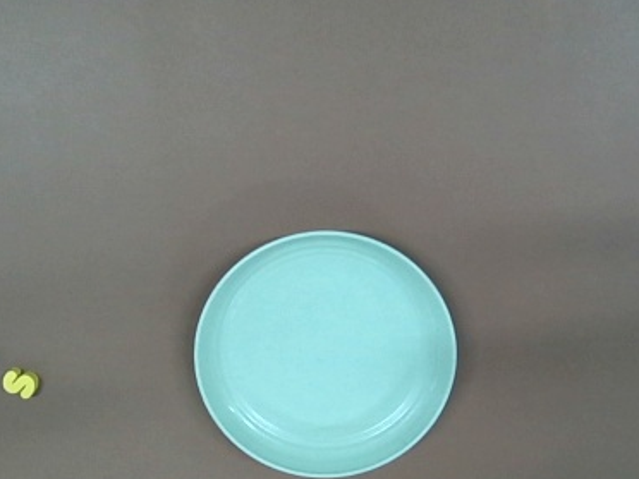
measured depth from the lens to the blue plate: 21 inches
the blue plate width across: 8 inches
